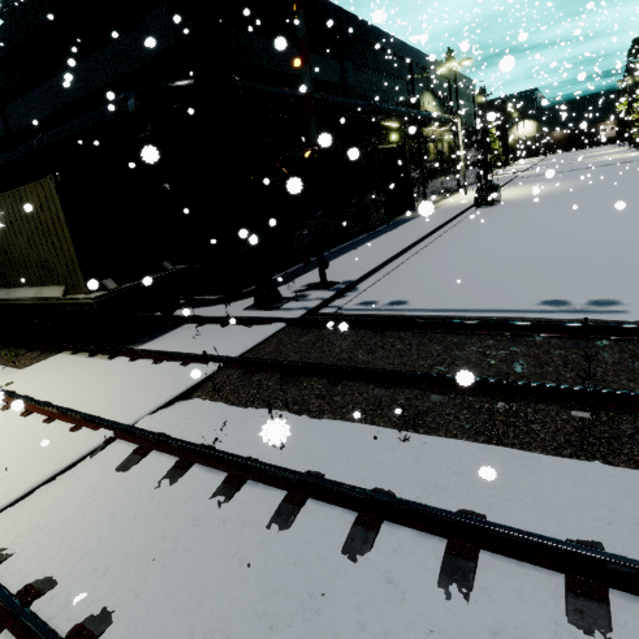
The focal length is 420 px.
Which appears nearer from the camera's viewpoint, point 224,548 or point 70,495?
point 224,548

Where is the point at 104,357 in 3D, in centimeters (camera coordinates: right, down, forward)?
(-494, 84, 939)

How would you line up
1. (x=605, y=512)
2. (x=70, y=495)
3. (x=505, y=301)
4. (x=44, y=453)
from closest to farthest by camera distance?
(x=605, y=512) < (x=70, y=495) < (x=44, y=453) < (x=505, y=301)

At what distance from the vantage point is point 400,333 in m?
8.10

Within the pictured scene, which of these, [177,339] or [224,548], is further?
[177,339]

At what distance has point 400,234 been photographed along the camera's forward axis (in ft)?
63.6

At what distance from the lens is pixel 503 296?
9.68 m

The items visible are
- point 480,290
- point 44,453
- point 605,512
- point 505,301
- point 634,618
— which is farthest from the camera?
point 480,290

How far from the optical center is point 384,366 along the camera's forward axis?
22.7 feet

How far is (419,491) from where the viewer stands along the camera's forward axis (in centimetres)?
414

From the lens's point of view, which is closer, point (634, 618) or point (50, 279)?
point (634, 618)

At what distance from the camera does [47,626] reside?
10.3ft

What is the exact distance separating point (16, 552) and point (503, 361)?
6.44 meters

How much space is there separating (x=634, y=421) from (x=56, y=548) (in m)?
6.09

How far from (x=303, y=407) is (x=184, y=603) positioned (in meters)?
3.06

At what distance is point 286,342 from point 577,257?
8645 millimetres

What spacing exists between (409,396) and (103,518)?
12.9ft

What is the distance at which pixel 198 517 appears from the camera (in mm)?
4258

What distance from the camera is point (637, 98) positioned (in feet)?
213

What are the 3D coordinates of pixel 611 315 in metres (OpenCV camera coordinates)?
(5.16, -0.10, 7.73)

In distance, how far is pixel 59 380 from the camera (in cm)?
840

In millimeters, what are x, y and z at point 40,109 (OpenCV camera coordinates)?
(-10998, -8275, 15228)

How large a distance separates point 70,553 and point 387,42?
28060 mm
